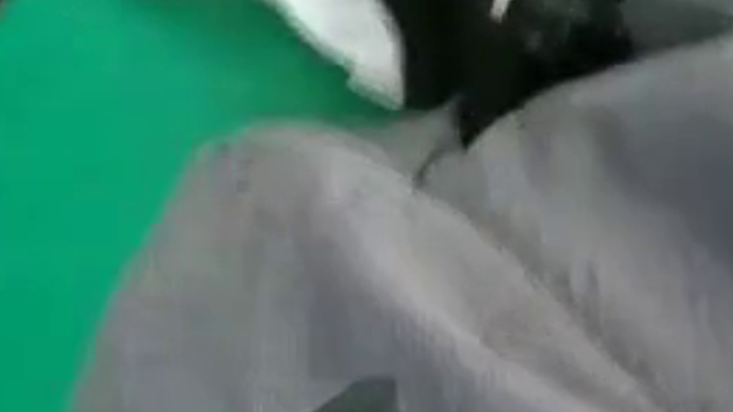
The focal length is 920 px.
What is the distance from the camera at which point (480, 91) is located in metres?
0.279

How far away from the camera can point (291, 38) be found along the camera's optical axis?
0.373 meters

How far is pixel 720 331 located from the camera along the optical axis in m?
0.212

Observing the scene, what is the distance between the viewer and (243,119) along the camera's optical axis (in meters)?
0.348

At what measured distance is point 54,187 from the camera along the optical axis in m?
0.338

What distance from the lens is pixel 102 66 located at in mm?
373

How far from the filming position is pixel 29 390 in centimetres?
28.9

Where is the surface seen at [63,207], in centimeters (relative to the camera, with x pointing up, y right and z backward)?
(-0.1, -10.3, -33.2)

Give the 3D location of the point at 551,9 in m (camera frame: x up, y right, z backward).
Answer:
(0.055, 0.052, -0.255)

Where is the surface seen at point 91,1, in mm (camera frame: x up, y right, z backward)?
(83, -110, -397)

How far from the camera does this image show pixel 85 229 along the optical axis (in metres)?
0.325

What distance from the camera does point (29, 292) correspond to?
312 millimetres
